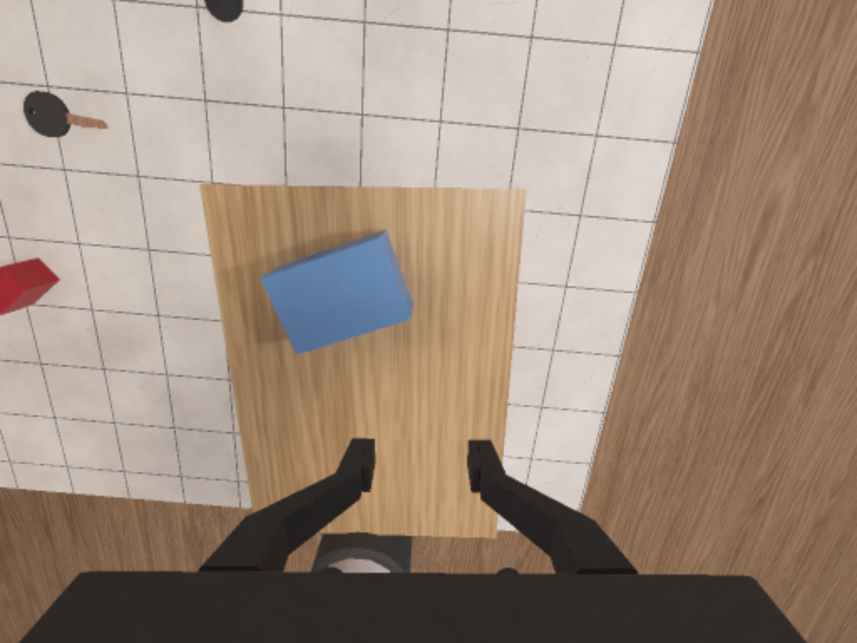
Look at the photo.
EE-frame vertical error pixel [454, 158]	96 mm up
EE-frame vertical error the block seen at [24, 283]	17 mm up
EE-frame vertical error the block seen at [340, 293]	14 mm up
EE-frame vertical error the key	120 mm up
